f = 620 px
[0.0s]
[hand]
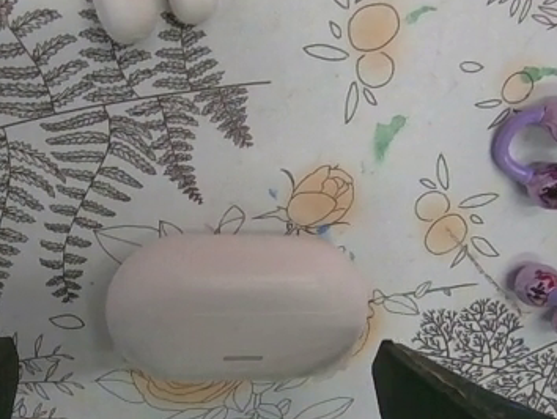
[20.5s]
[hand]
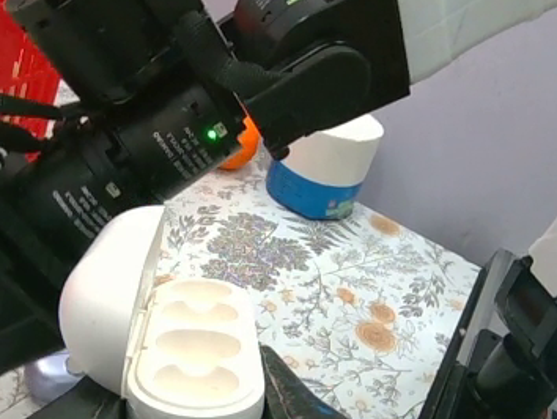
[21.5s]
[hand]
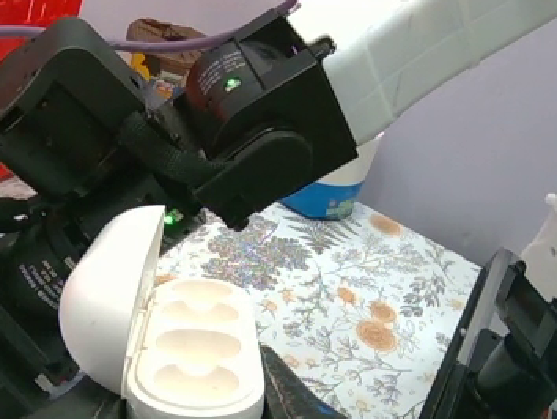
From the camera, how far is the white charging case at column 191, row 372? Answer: 100 millimeters.
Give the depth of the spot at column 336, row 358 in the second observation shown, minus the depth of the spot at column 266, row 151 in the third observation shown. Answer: 271 millimeters.
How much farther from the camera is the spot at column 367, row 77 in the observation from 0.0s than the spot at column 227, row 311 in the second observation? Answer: 39 millimeters.
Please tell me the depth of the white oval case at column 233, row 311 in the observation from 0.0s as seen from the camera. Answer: 149 millimeters.
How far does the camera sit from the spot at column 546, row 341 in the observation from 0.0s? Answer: 202 millimeters.
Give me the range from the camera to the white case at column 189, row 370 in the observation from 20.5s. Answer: 102 millimeters.
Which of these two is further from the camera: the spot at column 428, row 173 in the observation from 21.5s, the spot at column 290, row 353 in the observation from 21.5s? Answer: The spot at column 428, row 173 in the observation from 21.5s.
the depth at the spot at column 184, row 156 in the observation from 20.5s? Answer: 295 millimeters.
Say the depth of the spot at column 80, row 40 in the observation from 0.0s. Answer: 144 millimeters.
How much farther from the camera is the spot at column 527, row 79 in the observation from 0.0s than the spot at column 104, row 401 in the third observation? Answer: 74 millimeters.
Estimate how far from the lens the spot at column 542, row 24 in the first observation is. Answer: 169 millimeters.
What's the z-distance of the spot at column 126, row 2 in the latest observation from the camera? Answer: 901 millimeters.
